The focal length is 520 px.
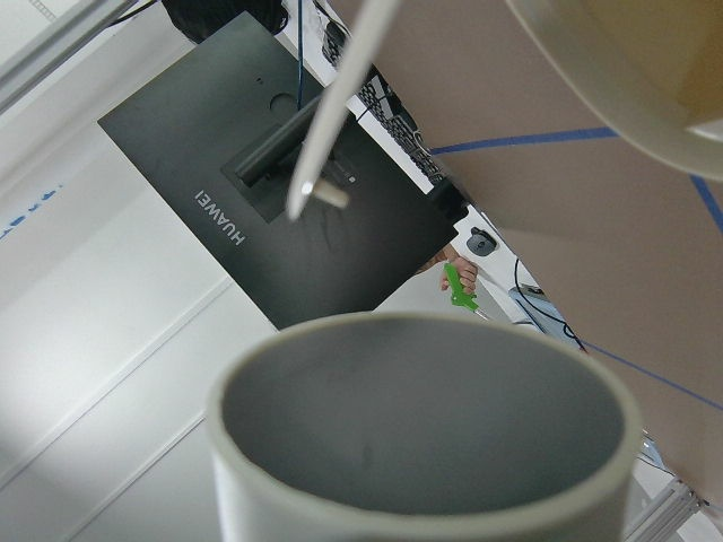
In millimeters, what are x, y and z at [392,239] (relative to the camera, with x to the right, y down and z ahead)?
(47, -46, 821)

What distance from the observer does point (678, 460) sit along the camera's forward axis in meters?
0.89

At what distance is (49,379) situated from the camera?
245.2 centimetres

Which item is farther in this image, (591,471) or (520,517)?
(591,471)

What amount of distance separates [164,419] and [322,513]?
2.81 metres

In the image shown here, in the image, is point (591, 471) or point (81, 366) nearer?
point (591, 471)

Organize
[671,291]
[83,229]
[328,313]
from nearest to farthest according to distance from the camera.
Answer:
[671,291] < [328,313] < [83,229]

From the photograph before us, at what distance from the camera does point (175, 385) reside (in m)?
2.60

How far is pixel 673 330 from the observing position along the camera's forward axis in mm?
565

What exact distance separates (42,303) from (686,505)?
2.55 metres

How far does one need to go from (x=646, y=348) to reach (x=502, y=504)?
0.61 meters

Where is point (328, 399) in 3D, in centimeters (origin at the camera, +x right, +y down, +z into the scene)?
(-1.0, 3.7, 14.9)

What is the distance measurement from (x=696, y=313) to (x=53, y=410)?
2736mm

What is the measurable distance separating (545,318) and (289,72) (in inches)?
30.14

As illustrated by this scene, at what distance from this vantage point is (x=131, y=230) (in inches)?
96.72

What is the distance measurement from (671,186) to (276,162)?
1.728 feet

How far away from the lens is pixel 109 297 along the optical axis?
2473 mm

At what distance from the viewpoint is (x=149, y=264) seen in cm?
249.7

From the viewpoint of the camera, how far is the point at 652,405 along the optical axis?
797 mm

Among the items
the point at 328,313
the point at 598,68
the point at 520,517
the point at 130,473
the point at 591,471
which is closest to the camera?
the point at 520,517

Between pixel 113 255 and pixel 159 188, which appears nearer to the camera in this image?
pixel 159 188

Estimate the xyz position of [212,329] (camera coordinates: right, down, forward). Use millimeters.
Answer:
(-748, 299, 2608)

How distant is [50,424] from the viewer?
247.5 centimetres
